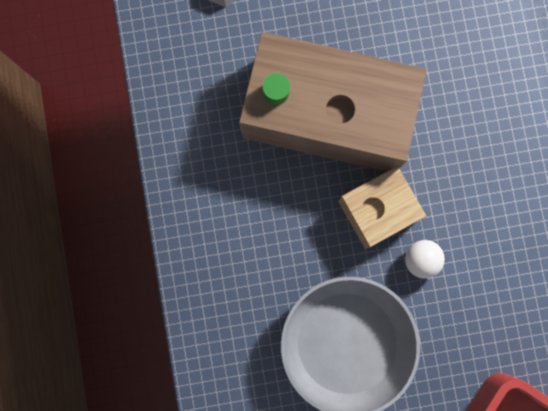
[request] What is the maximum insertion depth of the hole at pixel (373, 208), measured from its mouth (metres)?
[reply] 0.009
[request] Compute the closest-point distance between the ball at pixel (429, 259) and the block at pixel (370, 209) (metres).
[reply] 0.019
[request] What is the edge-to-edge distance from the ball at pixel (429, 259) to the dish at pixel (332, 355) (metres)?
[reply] 0.032
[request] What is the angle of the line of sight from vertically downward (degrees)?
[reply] 6
